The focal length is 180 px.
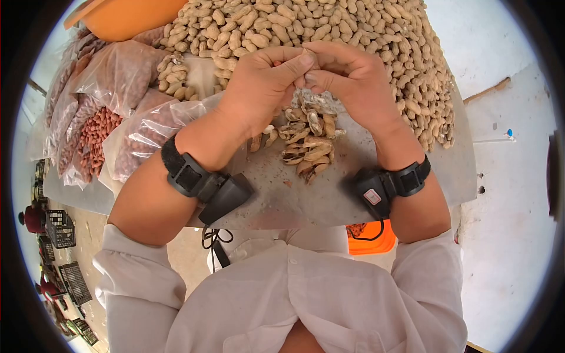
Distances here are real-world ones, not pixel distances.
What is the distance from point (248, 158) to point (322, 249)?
347 mm

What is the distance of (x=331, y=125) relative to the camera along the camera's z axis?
227 millimetres

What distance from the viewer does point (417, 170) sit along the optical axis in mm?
169

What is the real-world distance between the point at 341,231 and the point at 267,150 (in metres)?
0.38

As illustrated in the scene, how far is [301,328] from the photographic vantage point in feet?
0.43

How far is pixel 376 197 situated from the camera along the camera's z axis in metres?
0.21

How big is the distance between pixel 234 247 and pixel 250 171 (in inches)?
11.93

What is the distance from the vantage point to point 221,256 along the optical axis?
440 mm

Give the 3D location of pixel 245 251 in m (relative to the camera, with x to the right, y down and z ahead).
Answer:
(-0.108, 0.199, 0.440)

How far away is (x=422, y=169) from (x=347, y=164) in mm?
109

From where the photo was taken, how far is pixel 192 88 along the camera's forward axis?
224mm

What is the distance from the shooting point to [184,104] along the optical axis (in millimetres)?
192

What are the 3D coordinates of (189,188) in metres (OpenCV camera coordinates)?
(-0.095, 0.012, 0.158)

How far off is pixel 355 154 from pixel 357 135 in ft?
0.11

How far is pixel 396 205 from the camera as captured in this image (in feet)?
0.69

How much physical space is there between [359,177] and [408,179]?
62 millimetres

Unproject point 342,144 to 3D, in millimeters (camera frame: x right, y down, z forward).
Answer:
(82, -46, 250)

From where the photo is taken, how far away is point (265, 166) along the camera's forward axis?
23.7 centimetres
